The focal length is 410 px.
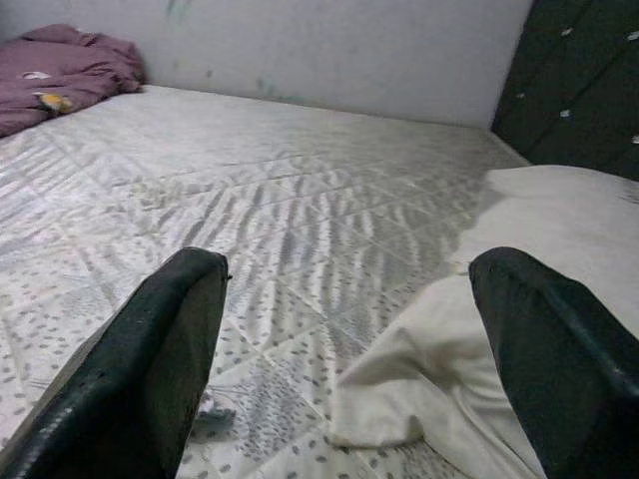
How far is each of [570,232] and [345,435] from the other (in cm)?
30.5

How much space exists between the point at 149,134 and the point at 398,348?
84.4 centimetres

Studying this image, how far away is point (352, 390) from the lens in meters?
0.370

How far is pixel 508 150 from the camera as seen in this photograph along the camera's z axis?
1.228m

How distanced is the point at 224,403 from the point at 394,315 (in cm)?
23.3

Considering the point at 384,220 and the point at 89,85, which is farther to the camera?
the point at 89,85

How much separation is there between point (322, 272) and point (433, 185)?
45.7 cm

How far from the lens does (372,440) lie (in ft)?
1.123

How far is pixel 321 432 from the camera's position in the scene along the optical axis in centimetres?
35.5

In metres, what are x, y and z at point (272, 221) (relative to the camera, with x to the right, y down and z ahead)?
(-0.080, -0.027, 0.676)

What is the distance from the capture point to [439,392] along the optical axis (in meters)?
0.361

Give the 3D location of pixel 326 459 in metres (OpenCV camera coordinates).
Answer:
(0.006, 0.184, 0.334)

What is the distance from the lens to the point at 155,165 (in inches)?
32.11

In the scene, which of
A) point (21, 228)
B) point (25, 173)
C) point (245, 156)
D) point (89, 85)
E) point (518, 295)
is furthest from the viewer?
point (89, 85)

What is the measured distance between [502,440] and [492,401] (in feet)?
0.111

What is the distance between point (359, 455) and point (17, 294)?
414mm

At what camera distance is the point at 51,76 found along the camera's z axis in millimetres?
1147

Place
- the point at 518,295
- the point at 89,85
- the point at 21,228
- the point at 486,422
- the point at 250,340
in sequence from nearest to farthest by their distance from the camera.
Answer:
the point at 518,295 < the point at 486,422 < the point at 250,340 < the point at 21,228 < the point at 89,85

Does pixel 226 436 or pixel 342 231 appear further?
pixel 342 231

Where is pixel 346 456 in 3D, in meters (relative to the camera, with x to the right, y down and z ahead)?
(0.023, 0.184, 0.338)

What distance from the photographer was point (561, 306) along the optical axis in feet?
0.231

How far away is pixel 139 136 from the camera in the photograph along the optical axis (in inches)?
37.32

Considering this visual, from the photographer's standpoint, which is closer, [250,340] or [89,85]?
[250,340]
